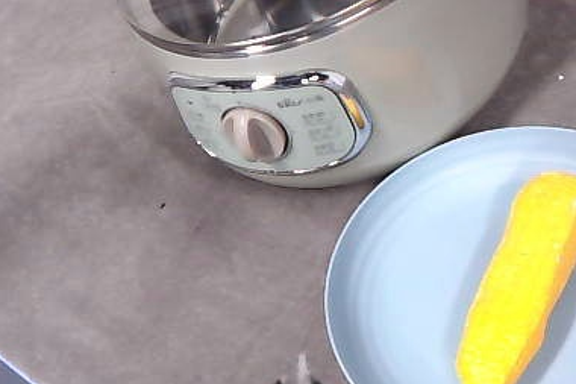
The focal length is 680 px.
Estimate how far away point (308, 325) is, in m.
0.414
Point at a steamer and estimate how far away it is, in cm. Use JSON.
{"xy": [438, 46], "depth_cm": 36.7}
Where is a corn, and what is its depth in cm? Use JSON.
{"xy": [526, 289], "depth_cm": 34.0}
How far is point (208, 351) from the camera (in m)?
0.429
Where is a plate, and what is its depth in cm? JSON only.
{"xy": [393, 296], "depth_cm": 40.1}
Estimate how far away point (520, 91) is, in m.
0.451
